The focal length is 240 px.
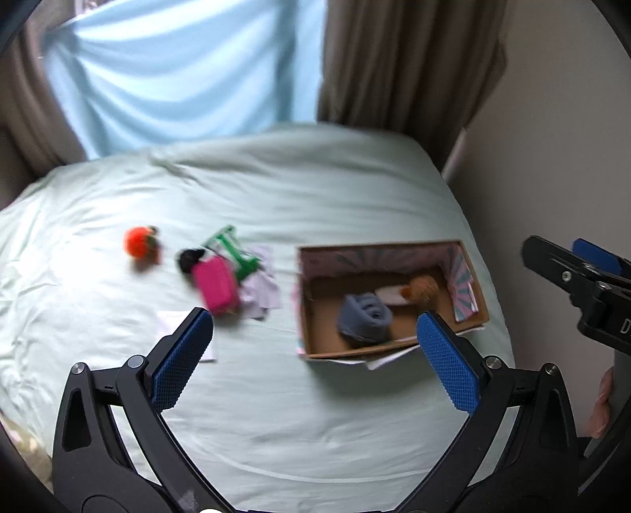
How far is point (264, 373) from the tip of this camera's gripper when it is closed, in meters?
0.315

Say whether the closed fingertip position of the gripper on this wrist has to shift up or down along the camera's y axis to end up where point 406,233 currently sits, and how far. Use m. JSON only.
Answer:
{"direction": "up", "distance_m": 0.058}

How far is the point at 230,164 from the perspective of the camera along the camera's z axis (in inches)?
23.65

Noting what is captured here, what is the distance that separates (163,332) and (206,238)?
0.225 m

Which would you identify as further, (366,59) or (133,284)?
(366,59)

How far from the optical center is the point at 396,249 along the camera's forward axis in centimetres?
40.4

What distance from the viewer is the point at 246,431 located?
30.4cm

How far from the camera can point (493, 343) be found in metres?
0.389

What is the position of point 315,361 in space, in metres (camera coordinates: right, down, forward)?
(0.000, 0.203, 0.385)

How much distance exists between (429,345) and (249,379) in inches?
14.29

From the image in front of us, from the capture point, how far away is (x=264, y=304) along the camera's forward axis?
16.90 inches

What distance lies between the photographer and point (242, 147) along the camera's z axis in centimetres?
60.8

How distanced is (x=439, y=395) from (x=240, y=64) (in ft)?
3.617

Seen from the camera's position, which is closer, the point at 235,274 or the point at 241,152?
the point at 235,274

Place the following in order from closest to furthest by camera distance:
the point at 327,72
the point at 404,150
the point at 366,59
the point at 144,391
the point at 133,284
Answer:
the point at 144,391 < the point at 133,284 < the point at 366,59 < the point at 327,72 < the point at 404,150

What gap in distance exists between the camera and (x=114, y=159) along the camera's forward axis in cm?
63.5

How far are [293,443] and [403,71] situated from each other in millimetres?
975

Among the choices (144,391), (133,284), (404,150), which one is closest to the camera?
(144,391)

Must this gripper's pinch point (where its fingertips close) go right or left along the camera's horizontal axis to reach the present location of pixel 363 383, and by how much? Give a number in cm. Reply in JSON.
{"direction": "right", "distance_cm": 8.3}

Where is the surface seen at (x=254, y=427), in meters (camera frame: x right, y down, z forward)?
(-0.101, 0.307, 0.311)

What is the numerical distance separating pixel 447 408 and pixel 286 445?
0.298 meters

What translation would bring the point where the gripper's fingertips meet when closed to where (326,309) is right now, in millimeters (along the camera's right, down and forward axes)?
(19, 83, 296)

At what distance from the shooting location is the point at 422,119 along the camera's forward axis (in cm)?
75.0

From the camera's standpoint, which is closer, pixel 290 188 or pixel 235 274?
pixel 235 274

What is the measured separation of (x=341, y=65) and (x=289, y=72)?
0.943 feet

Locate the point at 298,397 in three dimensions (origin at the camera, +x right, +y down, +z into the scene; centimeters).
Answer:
(-2.8, 25.9, 34.8)

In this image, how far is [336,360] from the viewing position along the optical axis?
306 mm
